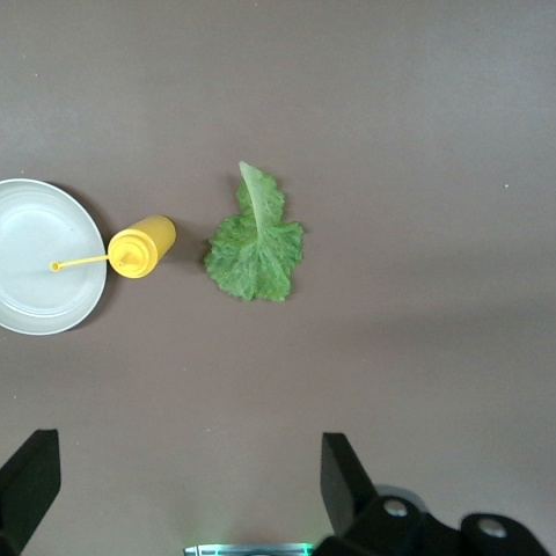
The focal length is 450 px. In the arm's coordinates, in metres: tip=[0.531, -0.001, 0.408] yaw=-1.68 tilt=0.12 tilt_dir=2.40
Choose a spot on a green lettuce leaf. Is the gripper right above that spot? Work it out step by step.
Green lettuce leaf: pixel (253, 255)
Where the gripper would land: (235, 260)
Error right in the image ≈ 0.021 m
Error up in the image ≈ 0.006 m
Image right, in the arm's axes = (cos(yaw), sin(yaw)) = (cos(-1.68), sin(-1.68)) = (-0.109, -0.994)
Image up, in the arm's axes = (-sin(yaw), cos(yaw)) = (0.994, -0.109)
Move = error right × image right + error up × image up = 0.021 × (-0.109, -0.994) + 0.006 × (0.994, -0.109) = (0.004, -0.022) m
New position = tip + move = (0.531, -0.001) + (0.004, -0.022) = (0.535, -0.023) m
Length of the move = √(0.004² + (-0.022)²) = 0.022 m
Lined up (within 0.02 m)? 0.022 ≥ 0.02, so no
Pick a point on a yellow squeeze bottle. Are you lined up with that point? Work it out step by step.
Yellow squeeze bottle: pixel (137, 248)
Where the gripper would land: (235, 260)
Error right in the image ≈ -0.085 m
Error up in the image ≈ 0.034 m
Image right, in the arm's axes = (cos(yaw), sin(yaw)) = (cos(-1.68), sin(-1.68)) = (-0.109, -0.994)
Image up, in the arm's axes = (-sin(yaw), cos(yaw)) = (0.994, -0.109)
Move = error right × image right + error up × image up = -0.085 × (-0.109, -0.994) + 0.034 × (0.994, -0.109) = (0.043, 0.081) m
New position = tip + move = (0.531, -0.001) + (0.043, 0.081) = (0.574, 0.080) m
Length of the move = √(0.043² + 0.081²) = 0.092 m
Lined up (within 0.02 m)? 0.092 ≥ 0.02, so no
